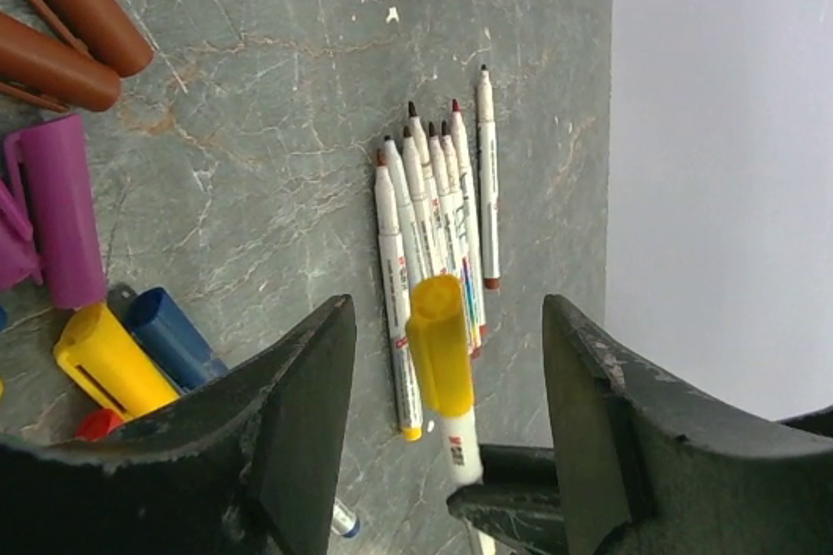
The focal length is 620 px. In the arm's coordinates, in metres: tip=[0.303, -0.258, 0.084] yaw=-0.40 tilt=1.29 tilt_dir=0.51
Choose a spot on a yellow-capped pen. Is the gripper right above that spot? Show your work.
Yellow-capped pen: pixel (437, 326)
Where the gripper would land: (215, 291)
Offset right in the picture ≈ -0.017 m (measured parallel to the ground, though from here the point appears right of the landing spot)
Offset up in the picture ≈ -0.002 m
Picture right, in the arm's axes = (cos(yaw), sin(yaw)) = (cos(-0.40), sin(-0.40)) = (0.921, -0.389)
Picture up, in the arm's axes = (-sin(yaw), cos(yaw)) = (0.389, 0.921)
Move = offset right * picture right + offset up * picture up = -0.017 * (0.921, -0.389) + (-0.002) * (0.389, 0.921) = (-0.016, 0.005) m
Target = tip + move = (0.303, -0.258) + (-0.016, 0.005) = (0.287, -0.253) m
Length of the move = sqrt((-0.016)^2 + 0.005^2) = 0.017 m
Lined up (within 0.02 m)? 0.017 < 0.02, so yes
